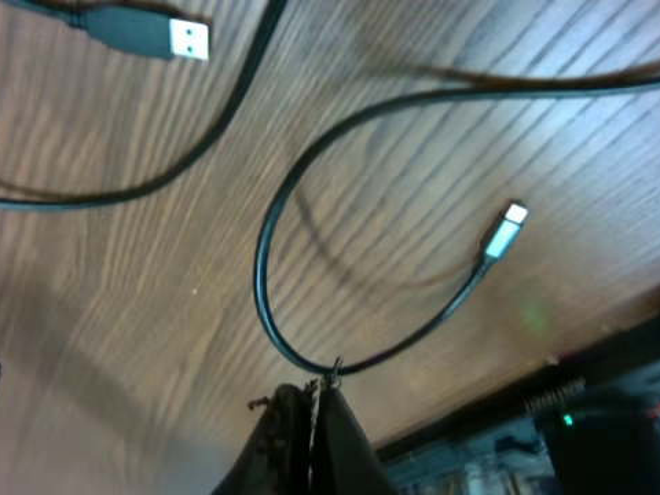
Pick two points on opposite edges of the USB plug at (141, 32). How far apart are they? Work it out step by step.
Real span ≈ 4.2 cm
Edge pixels: (84, 21), (208, 45)
Span in pixels = √((208 - 84)² + (45 - 21)²) = 126 px
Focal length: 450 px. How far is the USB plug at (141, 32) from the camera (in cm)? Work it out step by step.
Distance = focal length × real span / span in pixels = 450 × 4.2 / 126 = 15.0 cm
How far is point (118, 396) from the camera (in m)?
0.378
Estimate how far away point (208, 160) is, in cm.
19.5
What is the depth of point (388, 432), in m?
0.397
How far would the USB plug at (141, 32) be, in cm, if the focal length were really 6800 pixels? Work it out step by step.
Distance = focal length × real span / span in pixels = 6800 × 4.2 / 126 = 226.7 cm
